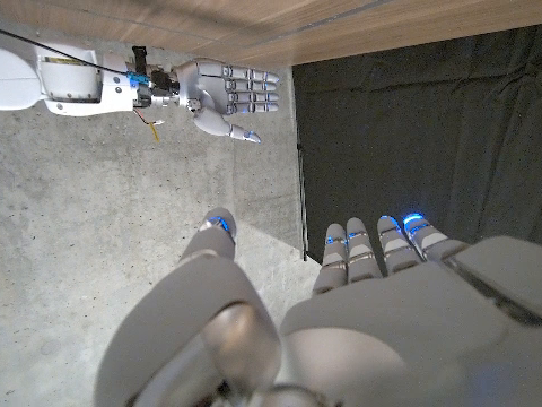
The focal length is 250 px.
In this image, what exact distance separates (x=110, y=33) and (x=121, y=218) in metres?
0.49

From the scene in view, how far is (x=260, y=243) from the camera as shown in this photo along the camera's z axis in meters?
1.25

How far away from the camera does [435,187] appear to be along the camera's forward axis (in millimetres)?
696

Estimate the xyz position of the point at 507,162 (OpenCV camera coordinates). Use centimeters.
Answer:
(55.6, -8.9, 54.2)

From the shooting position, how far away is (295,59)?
828 mm

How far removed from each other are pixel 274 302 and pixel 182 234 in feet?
2.22

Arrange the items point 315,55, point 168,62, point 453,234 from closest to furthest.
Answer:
point 453,234
point 315,55
point 168,62

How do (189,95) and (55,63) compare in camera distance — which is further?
(189,95)

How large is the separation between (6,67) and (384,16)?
53.2 cm

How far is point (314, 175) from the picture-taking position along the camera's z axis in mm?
1165

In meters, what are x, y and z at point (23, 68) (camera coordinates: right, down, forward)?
(-0.289, -0.145, 0.331)

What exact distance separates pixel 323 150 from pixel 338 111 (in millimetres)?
170

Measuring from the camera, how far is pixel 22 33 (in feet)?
2.25

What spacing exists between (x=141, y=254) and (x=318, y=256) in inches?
32.01

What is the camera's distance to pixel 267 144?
113.0cm

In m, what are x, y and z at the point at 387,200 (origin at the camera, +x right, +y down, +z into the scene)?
(0.413, -0.008, 0.845)

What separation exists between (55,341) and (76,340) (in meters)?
0.05

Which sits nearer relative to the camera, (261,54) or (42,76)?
(42,76)

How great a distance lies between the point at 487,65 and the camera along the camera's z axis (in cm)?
53.5

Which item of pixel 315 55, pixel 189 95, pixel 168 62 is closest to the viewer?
pixel 189 95

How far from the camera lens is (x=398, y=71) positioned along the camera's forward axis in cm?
70.8

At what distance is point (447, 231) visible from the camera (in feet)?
2.27

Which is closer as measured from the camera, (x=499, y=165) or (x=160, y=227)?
(x=499, y=165)
